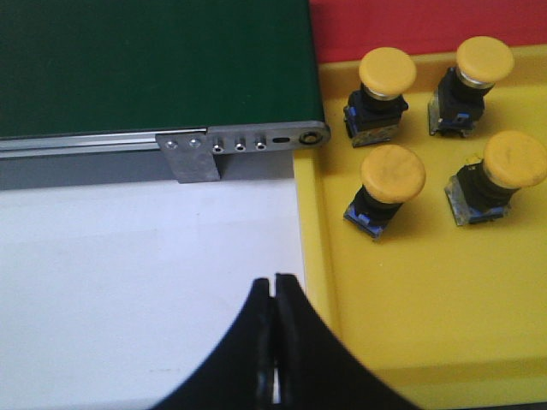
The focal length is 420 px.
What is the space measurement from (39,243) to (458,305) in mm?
304

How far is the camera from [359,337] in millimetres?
287

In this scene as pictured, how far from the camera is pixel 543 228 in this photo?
31.1 centimetres

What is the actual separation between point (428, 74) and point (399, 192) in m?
0.157

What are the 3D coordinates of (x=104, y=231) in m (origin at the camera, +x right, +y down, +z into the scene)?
(-0.128, 0.020, 0.320)

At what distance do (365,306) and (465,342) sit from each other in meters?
0.067

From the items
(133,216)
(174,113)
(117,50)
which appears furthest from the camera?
(133,216)

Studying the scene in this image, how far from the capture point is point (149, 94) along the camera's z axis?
0.283m

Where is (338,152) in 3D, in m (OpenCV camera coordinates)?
(0.053, -0.042, 0.341)

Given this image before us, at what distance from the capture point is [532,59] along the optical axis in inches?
13.55

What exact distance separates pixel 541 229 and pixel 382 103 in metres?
0.150

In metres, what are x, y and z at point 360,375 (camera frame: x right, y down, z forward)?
(0.014, 0.028, 0.070)

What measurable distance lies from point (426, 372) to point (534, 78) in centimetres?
26.2

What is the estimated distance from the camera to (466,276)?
0.984ft

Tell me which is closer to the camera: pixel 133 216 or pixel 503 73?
pixel 503 73

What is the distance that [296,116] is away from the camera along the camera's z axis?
275 mm

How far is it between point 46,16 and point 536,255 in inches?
15.58

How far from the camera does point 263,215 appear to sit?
1.062ft

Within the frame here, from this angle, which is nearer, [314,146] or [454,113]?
[314,146]

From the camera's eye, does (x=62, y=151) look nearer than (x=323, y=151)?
Yes

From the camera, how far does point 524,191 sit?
0.323 metres

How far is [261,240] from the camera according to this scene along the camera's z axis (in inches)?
12.43

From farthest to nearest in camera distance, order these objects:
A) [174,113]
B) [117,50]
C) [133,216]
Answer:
[133,216] > [117,50] > [174,113]
